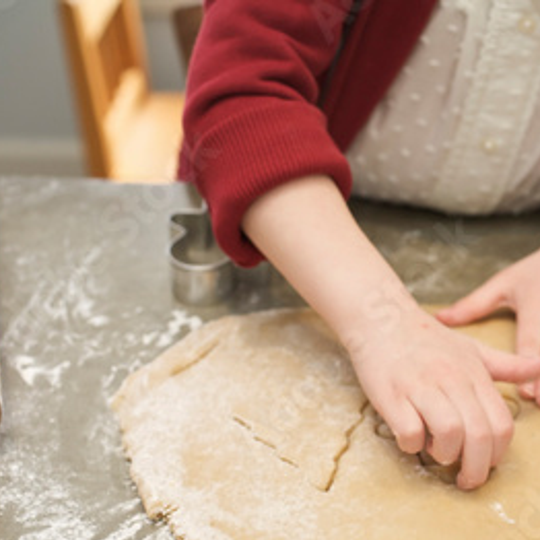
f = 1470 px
Prompt: What's the z-distance of the rolled dough from the camera in cm? No need to be exact.
Response: 79

Prompt: What is the depth value of the metal cookie cutter at x=198, y=260 in cm? No need to be exact.
Response: 96

